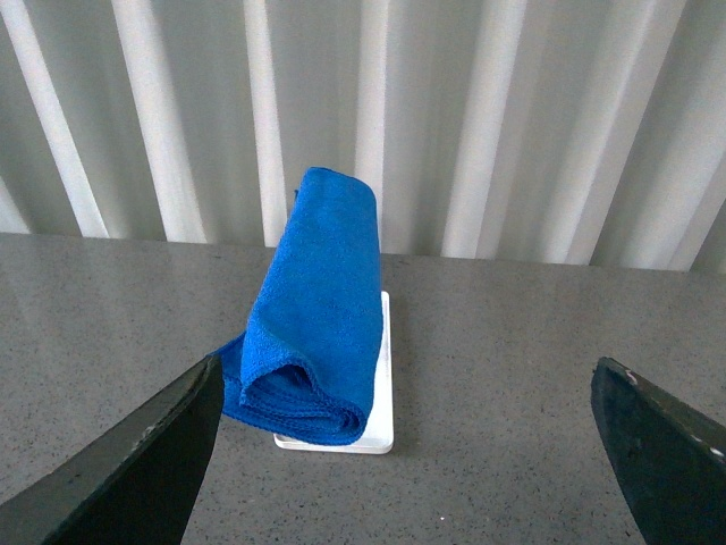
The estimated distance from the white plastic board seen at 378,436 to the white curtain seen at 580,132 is 49.7 centimetres.
